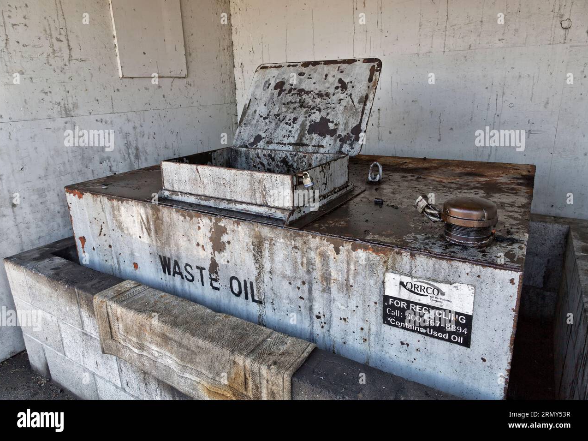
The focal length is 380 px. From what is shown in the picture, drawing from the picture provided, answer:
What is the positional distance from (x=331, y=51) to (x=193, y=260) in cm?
274

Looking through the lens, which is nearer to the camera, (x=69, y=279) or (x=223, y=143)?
(x=69, y=279)

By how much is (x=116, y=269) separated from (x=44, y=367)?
2.88 feet

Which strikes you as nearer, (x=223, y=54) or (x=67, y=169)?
(x=67, y=169)

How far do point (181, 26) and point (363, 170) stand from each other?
92.0 inches

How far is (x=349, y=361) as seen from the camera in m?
1.43

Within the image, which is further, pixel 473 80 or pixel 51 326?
pixel 473 80

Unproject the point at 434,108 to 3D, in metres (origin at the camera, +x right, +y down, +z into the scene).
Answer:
(1.22, -0.97, 3.33)

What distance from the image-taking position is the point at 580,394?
1477mm

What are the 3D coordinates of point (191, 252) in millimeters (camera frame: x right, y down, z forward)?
(-504, 158, 1890)

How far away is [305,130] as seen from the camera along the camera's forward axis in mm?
2365

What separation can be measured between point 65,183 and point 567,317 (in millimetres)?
3260

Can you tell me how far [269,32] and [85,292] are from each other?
326 cm

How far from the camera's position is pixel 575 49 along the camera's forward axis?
106 inches

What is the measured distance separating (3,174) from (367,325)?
7.91ft

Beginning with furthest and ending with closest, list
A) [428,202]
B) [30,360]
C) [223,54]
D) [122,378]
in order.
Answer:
[223,54], [30,360], [122,378], [428,202]

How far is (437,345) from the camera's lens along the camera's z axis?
4.36ft

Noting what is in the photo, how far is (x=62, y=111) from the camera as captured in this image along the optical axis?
267cm

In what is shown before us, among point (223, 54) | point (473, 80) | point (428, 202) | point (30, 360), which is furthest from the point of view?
point (223, 54)

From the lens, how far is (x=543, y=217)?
2.80 m

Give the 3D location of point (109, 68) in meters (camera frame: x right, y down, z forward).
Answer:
(-1.42, -1.18, 2.97)

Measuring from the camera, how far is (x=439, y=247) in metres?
1.32

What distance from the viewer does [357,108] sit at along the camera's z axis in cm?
224
